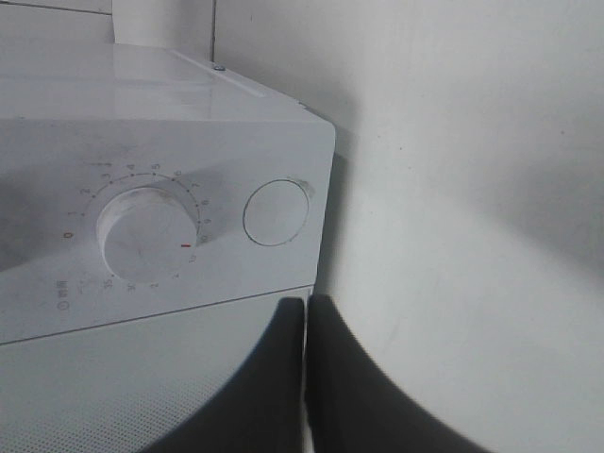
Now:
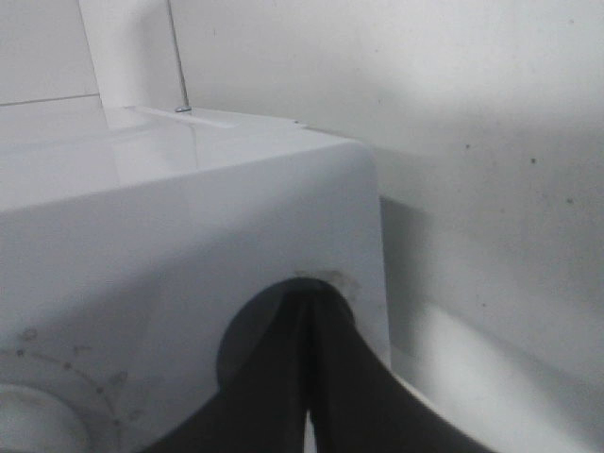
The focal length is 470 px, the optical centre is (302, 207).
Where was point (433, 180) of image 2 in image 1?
[362, 150]
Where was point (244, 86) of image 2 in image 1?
[266, 63]
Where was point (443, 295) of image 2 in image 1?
[354, 210]
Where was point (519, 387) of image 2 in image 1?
[376, 253]
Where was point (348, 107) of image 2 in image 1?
[329, 100]
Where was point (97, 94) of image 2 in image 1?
[109, 14]
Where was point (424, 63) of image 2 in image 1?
[370, 92]
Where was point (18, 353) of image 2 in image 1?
[172, 179]
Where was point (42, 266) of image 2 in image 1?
[190, 146]
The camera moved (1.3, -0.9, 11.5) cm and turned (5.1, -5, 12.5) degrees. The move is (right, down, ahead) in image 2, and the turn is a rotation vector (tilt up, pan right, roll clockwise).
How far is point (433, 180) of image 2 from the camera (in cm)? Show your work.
Match in image 1: (362, 150)
Lens distortion: small
With the camera's turn undone = (362, 150) rotated by (-5.1, 5, -12.5) degrees = (394, 175)
Shift in x = 394 - 433 = -39 px
Pixels from centre = 394 - 302 = 92 px
Depth = (focal length · move right - pixels from centre · move ahead) / shift = (470 · 1.3 - 92 · 11.5) / (-39) = (611 - 1058) / (-39) = -447 / (-39) = 11.5 cm
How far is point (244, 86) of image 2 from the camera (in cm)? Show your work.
Match in image 1: (266, 63)
Lens distortion: small
With the camera's turn undone = (266, 63) rotated by (-5.1, 5, -12.5) degrees = (282, 114)
Shift in x = 282 - 244 = 38 px
Pixels from centre = 282 - 302 = -20 px
Depth = (focal length · move right - pixels from centre · move ahead) / shift = (470 · 1.3 - (-20) · 11.5) / 38 = (611 - (-230)) / 38 = 841 / 38 = 22.1 cm
